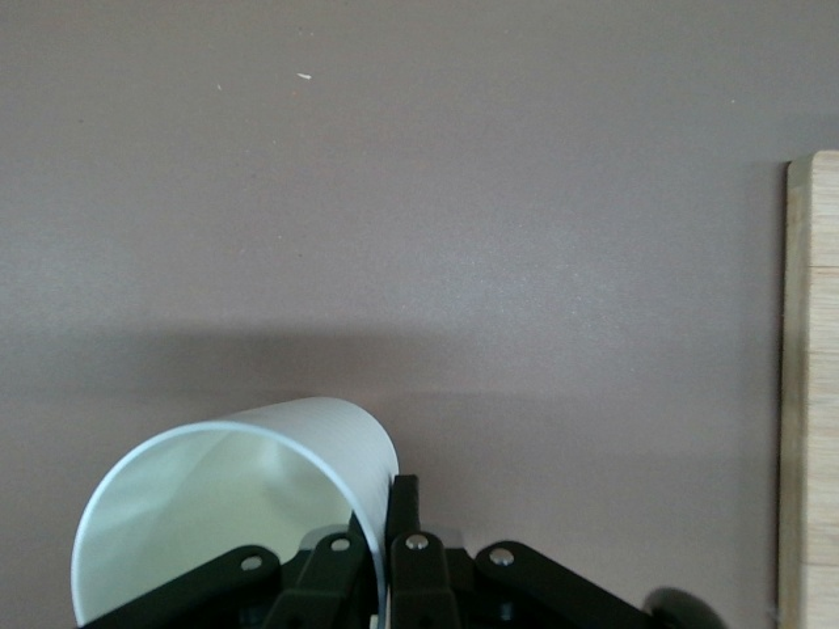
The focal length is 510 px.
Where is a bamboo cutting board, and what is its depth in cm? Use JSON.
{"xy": [808, 533], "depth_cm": 22.1}
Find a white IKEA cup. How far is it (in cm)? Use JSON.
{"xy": [269, 475], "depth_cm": 20.3}
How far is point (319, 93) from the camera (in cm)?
23.1
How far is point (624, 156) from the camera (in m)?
0.23
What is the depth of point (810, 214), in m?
0.22
